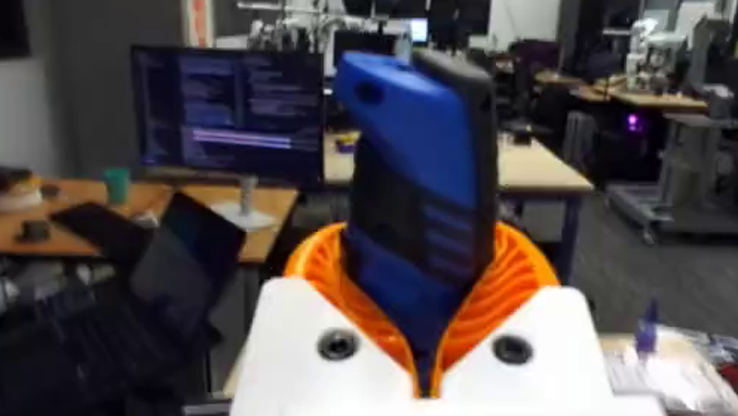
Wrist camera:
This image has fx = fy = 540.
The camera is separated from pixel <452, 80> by 140 millimeters.
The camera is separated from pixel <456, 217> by 149 millimeters.
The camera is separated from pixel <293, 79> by 1513 millimeters.
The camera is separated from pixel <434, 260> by 155 millimeters.
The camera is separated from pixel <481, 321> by 138 millimeters.
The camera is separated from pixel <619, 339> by 875 millimeters.
